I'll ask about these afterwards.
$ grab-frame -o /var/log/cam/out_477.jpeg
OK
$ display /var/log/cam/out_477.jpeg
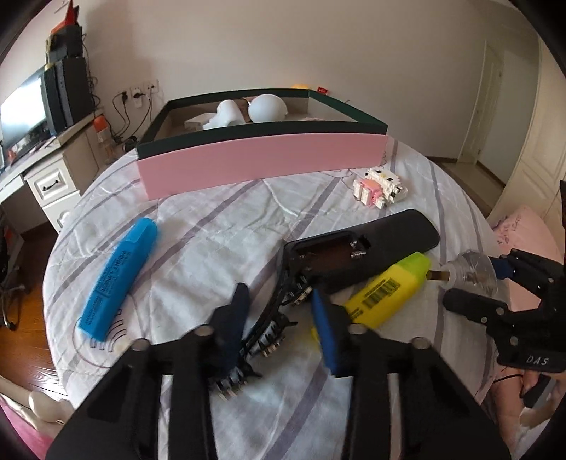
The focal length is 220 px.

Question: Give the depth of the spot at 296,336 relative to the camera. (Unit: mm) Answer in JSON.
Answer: {"result_mm": 108}

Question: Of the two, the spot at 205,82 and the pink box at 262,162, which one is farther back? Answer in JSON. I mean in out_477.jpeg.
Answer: {"result": "spot at 205,82"}

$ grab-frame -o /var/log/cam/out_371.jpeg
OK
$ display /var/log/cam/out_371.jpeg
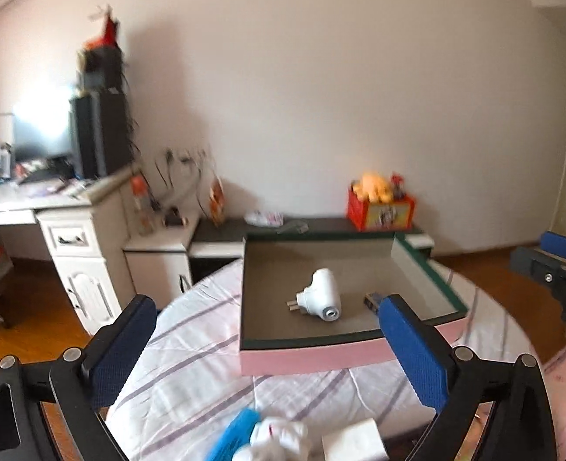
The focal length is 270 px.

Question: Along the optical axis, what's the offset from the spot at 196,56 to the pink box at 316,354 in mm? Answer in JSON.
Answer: {"result_mm": -790}

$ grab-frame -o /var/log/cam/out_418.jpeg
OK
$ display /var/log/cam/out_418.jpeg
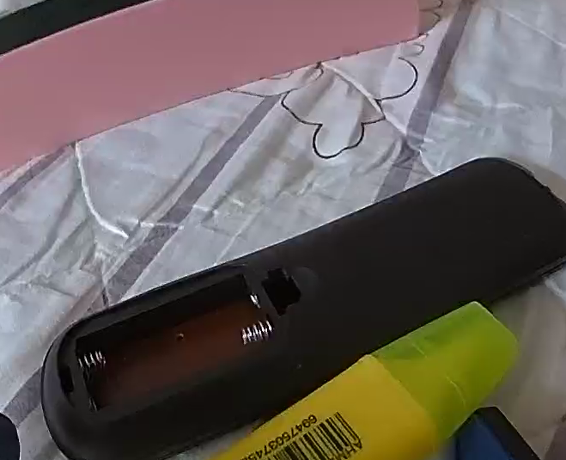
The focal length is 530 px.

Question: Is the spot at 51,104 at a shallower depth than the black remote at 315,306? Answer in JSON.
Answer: {"result": false}

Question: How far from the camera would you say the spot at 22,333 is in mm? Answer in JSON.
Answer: {"result_mm": 133}

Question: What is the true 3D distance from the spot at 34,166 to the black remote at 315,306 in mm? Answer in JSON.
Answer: {"result_mm": 130}

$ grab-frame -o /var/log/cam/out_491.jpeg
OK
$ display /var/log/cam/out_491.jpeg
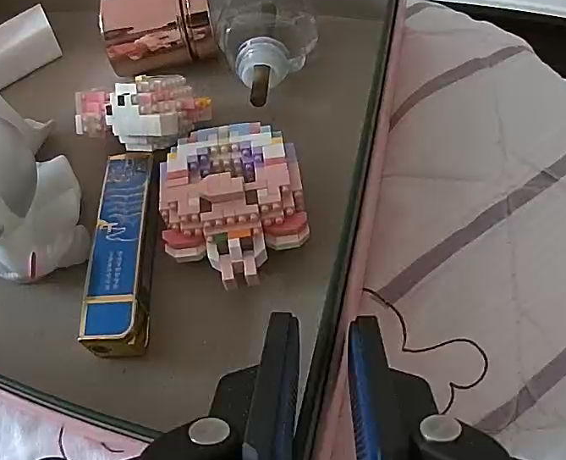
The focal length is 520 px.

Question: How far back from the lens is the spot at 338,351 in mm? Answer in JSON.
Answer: {"result_mm": 117}

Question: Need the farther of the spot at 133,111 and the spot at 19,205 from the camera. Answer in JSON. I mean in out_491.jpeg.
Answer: {"result": "spot at 133,111"}

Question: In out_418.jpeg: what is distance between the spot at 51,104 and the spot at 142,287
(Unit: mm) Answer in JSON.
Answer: {"result_mm": 90}

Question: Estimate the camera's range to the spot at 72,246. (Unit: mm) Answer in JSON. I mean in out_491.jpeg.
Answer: {"result_mm": 181}

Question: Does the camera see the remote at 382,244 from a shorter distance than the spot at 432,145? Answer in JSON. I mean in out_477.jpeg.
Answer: {"result": true}

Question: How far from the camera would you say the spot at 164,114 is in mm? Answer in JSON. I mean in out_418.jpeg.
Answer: {"result_mm": 200}

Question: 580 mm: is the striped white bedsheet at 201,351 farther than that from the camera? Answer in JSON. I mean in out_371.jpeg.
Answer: {"result": false}

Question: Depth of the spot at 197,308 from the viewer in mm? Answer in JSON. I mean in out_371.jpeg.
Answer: {"result_mm": 354}

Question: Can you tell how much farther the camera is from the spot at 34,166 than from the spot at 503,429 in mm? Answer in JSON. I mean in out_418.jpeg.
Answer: {"result_mm": 95}

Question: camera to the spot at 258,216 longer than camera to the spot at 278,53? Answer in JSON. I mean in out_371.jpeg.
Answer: {"result": true}

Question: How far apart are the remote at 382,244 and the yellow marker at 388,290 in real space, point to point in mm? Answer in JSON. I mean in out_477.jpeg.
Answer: {"result_mm": 40}

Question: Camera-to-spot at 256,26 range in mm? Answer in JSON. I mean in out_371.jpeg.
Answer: {"result_mm": 1025}

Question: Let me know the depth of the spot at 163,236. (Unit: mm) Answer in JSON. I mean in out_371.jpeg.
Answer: {"result_mm": 1109}

